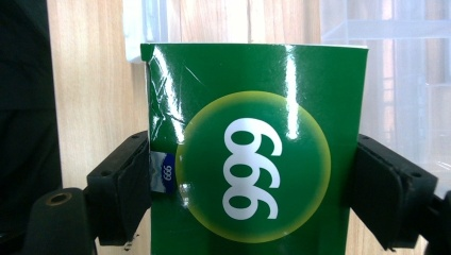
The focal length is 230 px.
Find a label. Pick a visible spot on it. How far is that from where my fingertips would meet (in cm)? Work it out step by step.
Where the fingertips would meet: at (243, 140), depth ≈ 11.2 cm
Label: at (252, 156), depth ≈ 8.0 cm
Ahead = object depth - fingertip depth = 8.0 - 11.2 = -3.2 cm
Right of the fingertips ≈ 0.1 cm
Down from the fingertips ≈ 0.4 cm
Distance = sqrt(ahead^2 + right^2 + down^2) = sqrt((-3.2)^2 + 0.1^2 + 0.4^2) = 3.2 cm
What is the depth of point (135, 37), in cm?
20.0
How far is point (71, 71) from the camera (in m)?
0.25
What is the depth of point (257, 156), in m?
0.08
